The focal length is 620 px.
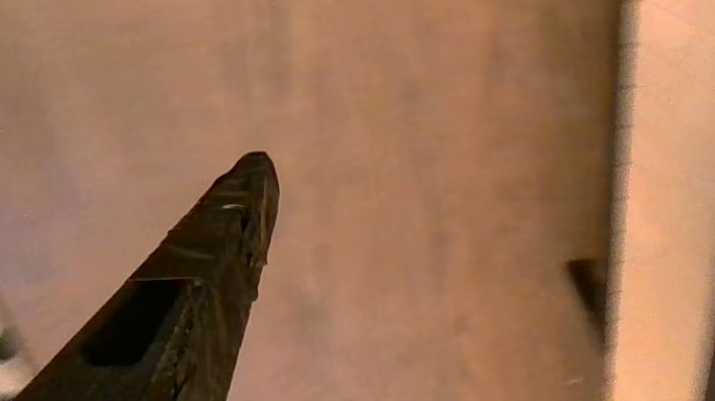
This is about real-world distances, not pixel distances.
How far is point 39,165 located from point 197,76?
0.13 meters

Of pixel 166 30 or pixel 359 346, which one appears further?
pixel 359 346

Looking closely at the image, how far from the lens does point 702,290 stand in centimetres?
23.1

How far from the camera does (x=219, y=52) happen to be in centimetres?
41.8

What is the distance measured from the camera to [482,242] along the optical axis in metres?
0.48

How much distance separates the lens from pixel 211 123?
44.0 cm

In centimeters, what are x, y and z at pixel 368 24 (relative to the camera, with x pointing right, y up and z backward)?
(0.8, 11.4, -40.7)

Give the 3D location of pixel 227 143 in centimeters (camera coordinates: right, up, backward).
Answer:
(-8.8, 3.9, -44.6)

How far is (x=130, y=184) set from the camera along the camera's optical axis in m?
0.46

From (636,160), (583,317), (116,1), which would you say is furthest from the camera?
(583,317)

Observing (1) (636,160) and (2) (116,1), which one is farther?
(2) (116,1)

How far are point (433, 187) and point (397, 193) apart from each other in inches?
1.08

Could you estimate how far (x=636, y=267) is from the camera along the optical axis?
30.9 cm

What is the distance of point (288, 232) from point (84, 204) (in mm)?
142

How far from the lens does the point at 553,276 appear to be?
49.1 centimetres

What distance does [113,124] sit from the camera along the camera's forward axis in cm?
44.2

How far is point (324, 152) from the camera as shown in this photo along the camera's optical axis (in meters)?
0.45

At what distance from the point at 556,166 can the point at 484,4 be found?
133mm

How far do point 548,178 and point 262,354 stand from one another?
0.28 meters

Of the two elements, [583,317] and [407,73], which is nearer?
[407,73]

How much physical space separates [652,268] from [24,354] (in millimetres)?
483

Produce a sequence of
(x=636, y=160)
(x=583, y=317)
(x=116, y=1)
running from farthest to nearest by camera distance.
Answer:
(x=583, y=317) → (x=116, y=1) → (x=636, y=160)

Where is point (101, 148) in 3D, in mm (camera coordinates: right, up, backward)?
(-171, 35, -449)
